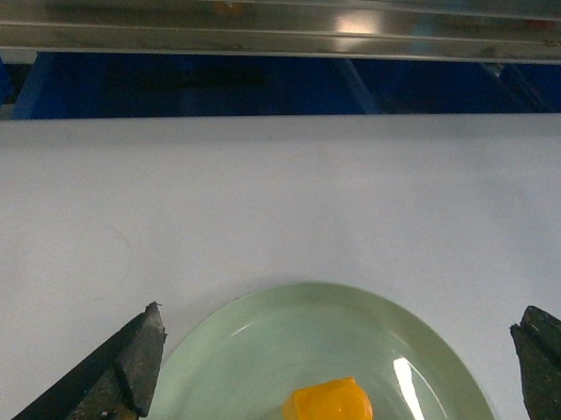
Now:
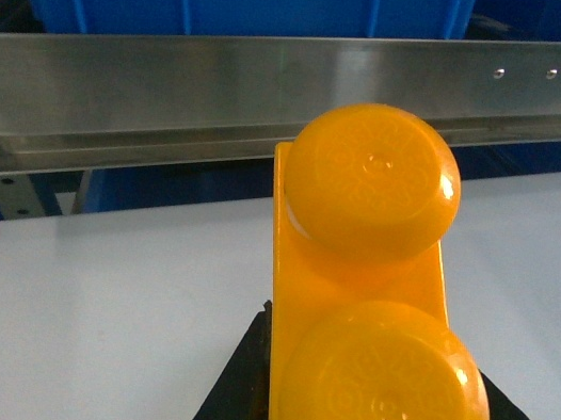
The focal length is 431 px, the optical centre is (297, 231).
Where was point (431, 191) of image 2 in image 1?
moved
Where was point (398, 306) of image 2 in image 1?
moved
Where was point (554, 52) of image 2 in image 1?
out of view
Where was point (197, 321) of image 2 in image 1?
[130, 272]
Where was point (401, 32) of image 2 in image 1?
out of view
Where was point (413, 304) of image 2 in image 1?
moved
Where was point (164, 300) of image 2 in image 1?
[89, 241]
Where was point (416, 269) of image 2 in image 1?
moved
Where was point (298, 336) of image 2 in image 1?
moved
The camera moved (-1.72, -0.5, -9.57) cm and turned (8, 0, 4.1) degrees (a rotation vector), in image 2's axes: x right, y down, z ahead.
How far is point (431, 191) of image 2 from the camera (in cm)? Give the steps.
In image 1: it moved, so can't triangulate
Depth ≈ 6.2 cm
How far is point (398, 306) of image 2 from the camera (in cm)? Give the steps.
In image 1: it moved, so can't triangulate
Depth ≈ 6.4 cm
